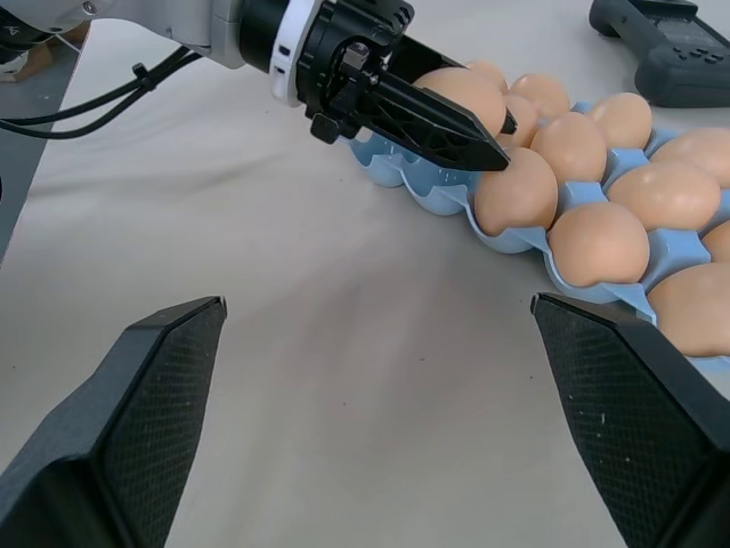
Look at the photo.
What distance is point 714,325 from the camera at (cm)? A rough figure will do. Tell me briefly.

From the lens, point 714,325 is about 16 centimetres away.

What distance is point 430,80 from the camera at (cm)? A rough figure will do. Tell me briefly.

From the lens, point 430,80 is about 21 centimetres away.

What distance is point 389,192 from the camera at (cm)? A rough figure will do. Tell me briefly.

From the lens, point 389,192 is about 27 centimetres away.

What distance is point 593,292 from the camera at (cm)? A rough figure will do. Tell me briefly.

From the lens, point 593,292 is about 19 centimetres away.

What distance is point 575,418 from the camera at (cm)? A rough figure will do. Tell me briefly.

From the lens, point 575,418 is about 8 centimetres away.

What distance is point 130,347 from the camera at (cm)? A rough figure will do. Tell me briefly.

From the lens, point 130,347 is about 7 centimetres away.

